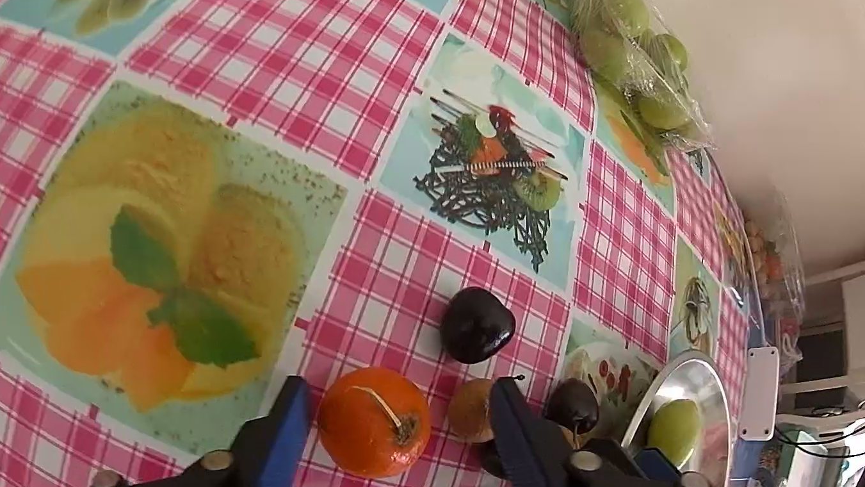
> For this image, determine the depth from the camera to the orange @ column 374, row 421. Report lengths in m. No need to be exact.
Roughly 0.11 m.
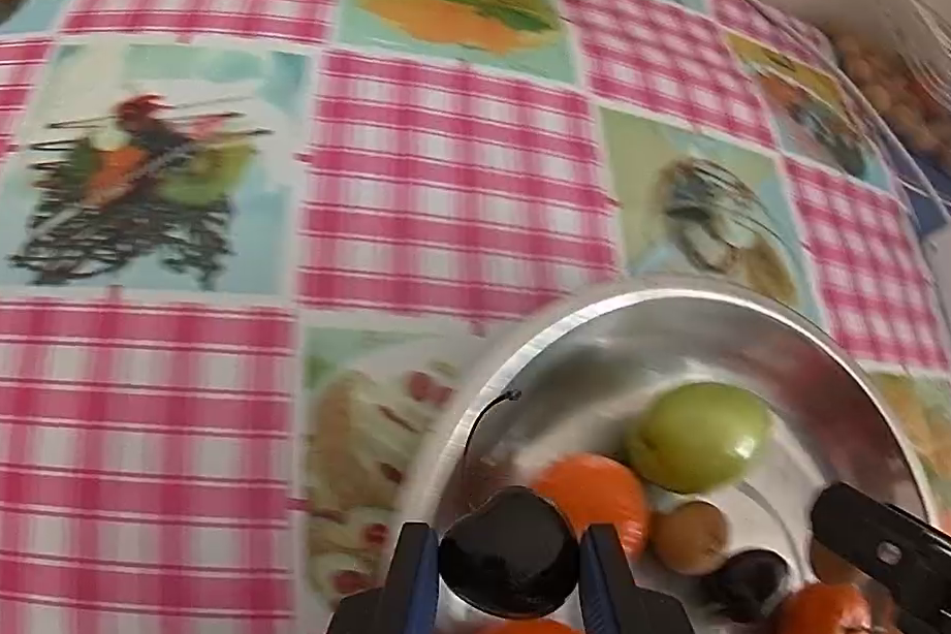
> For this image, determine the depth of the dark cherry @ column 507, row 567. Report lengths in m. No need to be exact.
Roughly 0.12 m.
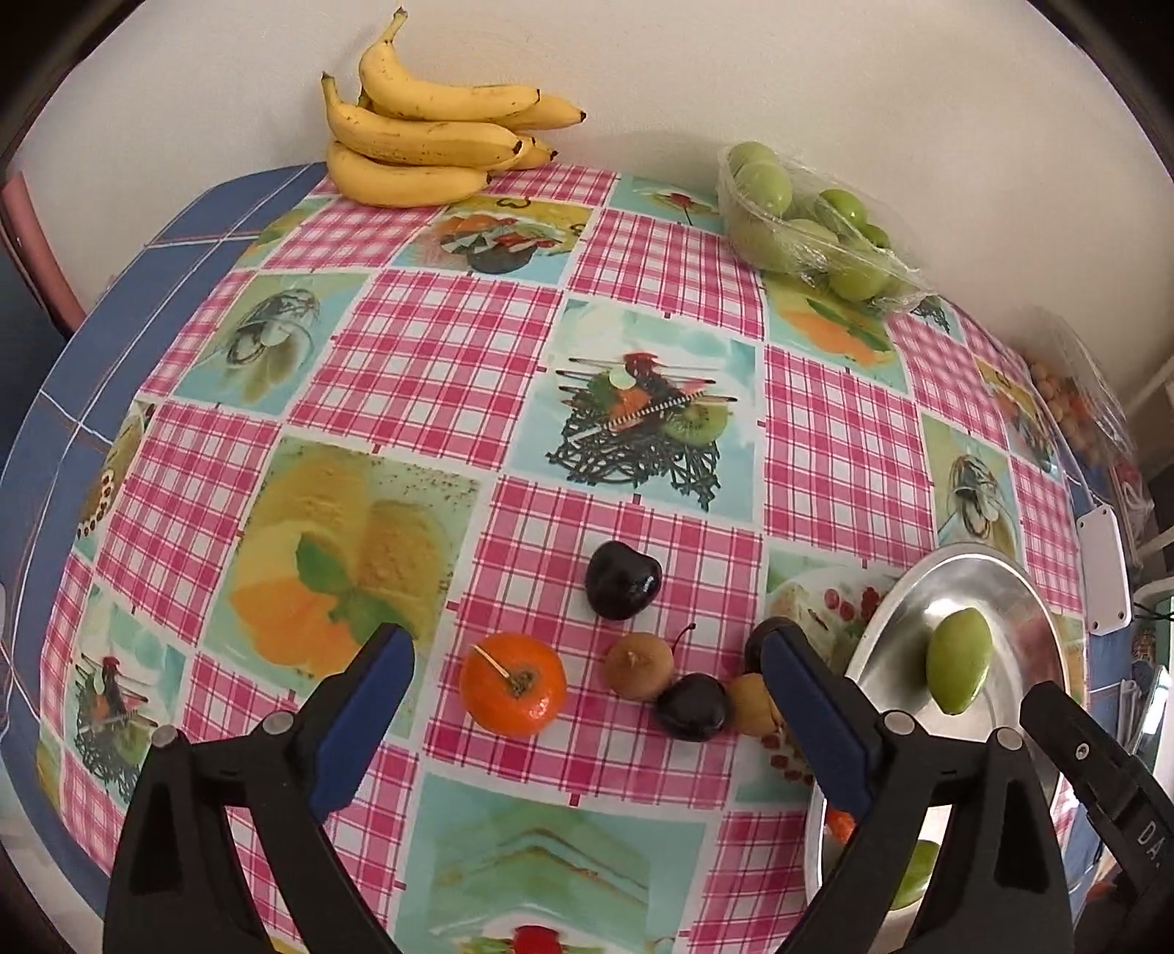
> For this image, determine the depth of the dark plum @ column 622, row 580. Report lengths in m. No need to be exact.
Roughly 0.16 m.
